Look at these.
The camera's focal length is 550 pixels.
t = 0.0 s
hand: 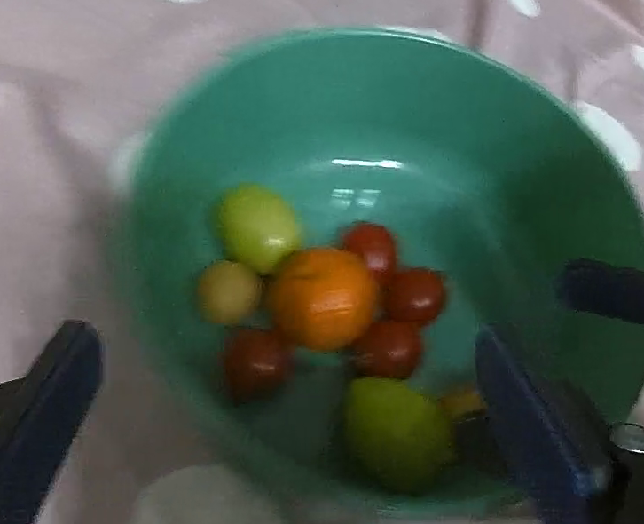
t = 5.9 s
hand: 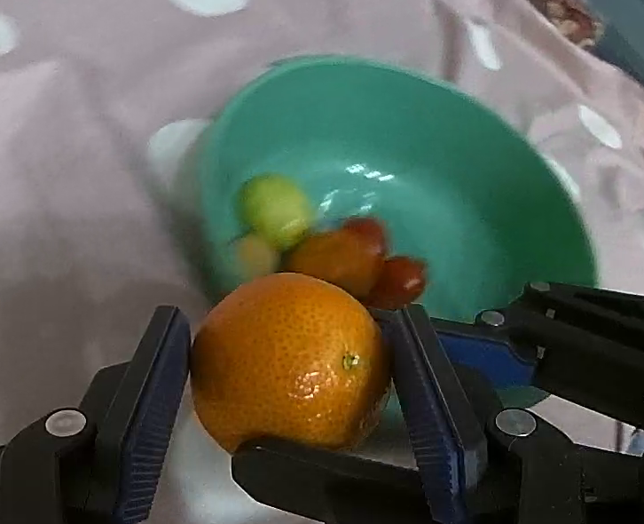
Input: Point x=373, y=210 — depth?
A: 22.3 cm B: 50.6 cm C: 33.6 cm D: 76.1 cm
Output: C
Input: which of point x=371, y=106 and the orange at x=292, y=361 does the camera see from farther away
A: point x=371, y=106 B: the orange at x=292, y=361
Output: A
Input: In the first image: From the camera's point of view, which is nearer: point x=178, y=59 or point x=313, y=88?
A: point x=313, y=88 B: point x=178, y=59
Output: A
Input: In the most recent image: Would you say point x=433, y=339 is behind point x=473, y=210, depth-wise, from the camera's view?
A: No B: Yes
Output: A
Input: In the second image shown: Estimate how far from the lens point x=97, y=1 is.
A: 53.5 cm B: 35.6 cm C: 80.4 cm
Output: B
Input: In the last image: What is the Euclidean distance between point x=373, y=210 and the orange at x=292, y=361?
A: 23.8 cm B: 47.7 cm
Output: A
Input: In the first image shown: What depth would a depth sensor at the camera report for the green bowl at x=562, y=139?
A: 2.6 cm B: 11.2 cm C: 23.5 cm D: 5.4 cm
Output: C
